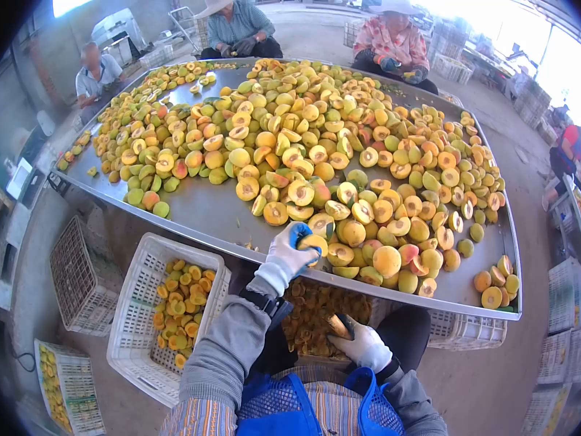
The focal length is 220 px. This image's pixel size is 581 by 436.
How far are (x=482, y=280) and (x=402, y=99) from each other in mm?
906

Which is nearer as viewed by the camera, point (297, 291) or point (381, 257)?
point (381, 257)

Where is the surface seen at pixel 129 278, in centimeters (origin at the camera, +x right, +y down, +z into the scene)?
(-55.9, 20.3, 60.5)

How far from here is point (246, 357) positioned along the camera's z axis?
29.5 centimetres

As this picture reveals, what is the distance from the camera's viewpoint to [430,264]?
42.0cm

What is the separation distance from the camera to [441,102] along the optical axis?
922 mm

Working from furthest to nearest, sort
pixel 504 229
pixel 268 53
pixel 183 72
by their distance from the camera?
pixel 268 53 → pixel 183 72 → pixel 504 229

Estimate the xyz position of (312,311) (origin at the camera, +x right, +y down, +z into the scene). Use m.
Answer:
(0.072, 0.308, 0.687)

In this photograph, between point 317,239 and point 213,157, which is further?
point 213,157

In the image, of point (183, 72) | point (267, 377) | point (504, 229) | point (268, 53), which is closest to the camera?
point (267, 377)

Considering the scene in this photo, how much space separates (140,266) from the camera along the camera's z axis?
66.4 cm

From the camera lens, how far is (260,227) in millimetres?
558

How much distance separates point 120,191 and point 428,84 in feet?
5.264

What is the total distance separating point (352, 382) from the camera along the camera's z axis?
30.8 cm

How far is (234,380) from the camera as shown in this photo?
257 mm

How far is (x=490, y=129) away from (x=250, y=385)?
2843 mm

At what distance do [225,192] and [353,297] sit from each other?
544 mm

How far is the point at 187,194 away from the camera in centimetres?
62.2

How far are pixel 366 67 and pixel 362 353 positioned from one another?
4.727 feet

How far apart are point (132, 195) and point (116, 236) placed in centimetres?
73.3

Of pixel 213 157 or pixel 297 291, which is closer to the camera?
pixel 213 157

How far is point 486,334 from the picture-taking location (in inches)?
16.34

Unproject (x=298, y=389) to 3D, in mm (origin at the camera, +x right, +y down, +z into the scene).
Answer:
(9, 240, 247)
